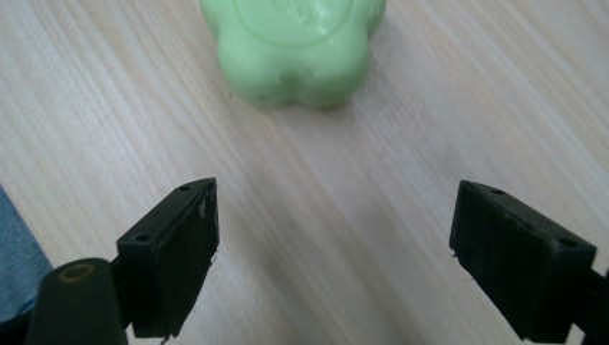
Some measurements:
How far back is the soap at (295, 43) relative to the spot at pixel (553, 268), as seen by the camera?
3.4 cm

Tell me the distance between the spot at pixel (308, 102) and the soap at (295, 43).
2.3 cm

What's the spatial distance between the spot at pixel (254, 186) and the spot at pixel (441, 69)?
9.4 cm

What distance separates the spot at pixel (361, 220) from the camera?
12.8 cm

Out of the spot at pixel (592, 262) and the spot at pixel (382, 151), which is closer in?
The spot at pixel (592, 262)

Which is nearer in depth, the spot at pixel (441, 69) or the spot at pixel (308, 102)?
The spot at pixel (308, 102)

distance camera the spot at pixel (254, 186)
12.8 cm

